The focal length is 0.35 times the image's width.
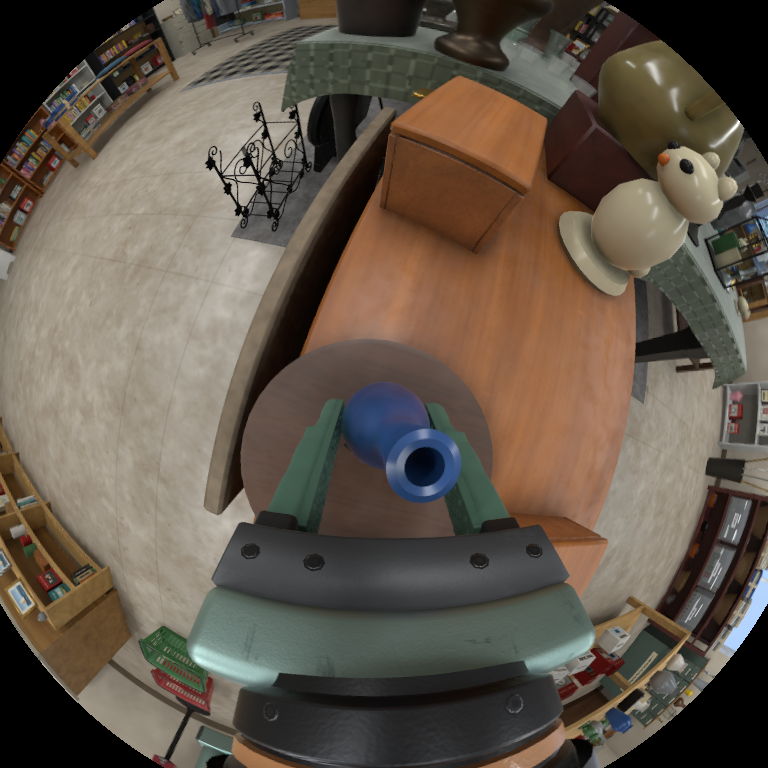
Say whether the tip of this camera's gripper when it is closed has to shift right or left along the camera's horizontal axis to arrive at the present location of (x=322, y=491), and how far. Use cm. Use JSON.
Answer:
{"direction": "left", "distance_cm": 2.4}

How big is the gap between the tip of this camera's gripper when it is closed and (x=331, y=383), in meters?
0.06

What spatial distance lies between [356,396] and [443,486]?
8.8 cm

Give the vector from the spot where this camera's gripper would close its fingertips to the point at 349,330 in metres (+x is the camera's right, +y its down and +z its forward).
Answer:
(-0.029, -0.063, 0.053)

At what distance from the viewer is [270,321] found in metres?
0.23

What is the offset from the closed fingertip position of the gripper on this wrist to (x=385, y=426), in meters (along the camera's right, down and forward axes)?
(0.000, -0.004, -0.078)

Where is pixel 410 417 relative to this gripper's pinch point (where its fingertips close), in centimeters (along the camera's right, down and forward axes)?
(1.0, -0.6, -6.8)

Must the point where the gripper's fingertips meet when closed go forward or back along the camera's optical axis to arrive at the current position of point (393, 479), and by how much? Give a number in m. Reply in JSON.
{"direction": "back", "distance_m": 0.111}

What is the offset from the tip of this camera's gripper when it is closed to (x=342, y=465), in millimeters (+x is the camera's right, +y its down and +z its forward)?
(-34, 48, 40)

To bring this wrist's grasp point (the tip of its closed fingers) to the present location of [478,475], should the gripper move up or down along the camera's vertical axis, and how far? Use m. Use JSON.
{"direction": "down", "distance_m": 0.017}

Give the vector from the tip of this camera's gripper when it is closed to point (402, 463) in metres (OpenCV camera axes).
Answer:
(0.004, -0.001, -0.111)

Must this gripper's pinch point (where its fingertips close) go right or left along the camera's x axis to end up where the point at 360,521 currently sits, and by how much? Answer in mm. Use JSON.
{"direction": "left", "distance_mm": 20}

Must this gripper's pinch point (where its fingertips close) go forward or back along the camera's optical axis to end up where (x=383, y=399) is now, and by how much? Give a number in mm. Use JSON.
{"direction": "back", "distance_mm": 52}

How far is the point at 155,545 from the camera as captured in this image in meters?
0.77

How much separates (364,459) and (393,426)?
0.04 metres

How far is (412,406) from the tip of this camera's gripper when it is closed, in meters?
0.06

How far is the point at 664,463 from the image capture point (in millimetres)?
1052

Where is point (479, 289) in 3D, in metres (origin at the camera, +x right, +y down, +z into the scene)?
(0.091, -0.090, 0.233)

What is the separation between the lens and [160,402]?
818 millimetres
